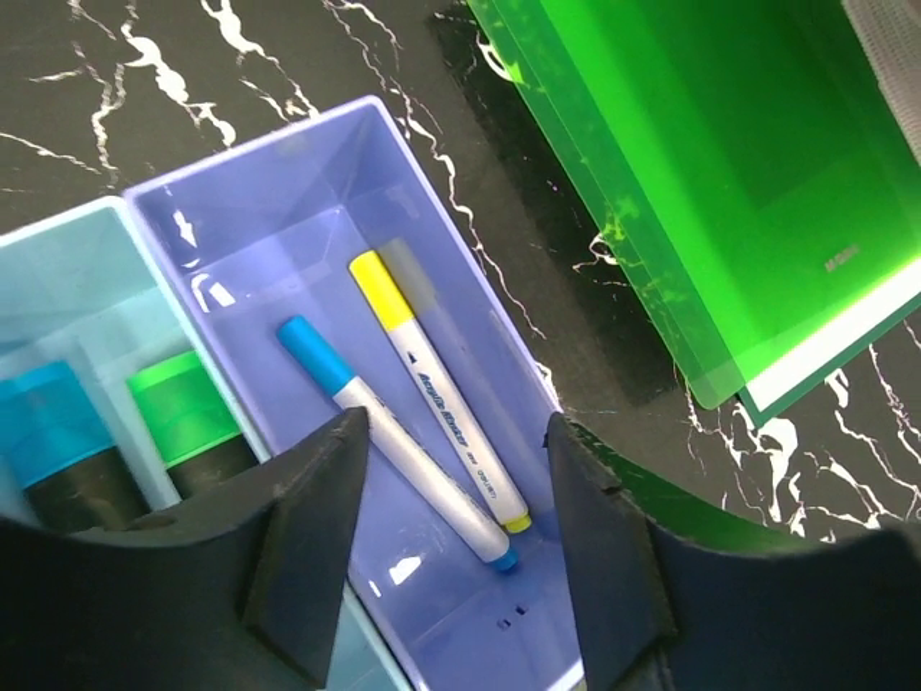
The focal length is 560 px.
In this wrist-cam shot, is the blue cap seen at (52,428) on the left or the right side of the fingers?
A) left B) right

A) left

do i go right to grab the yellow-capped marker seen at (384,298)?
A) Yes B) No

B) No

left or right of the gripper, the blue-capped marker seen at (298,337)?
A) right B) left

B) left

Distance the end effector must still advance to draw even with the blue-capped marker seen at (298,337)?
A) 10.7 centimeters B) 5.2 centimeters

B) 5.2 centimeters

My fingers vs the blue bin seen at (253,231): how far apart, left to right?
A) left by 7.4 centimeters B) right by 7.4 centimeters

A) left by 7.4 centimeters

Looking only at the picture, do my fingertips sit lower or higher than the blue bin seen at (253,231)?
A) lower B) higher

A) lower

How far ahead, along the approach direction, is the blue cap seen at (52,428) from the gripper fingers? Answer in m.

0.009 meters.

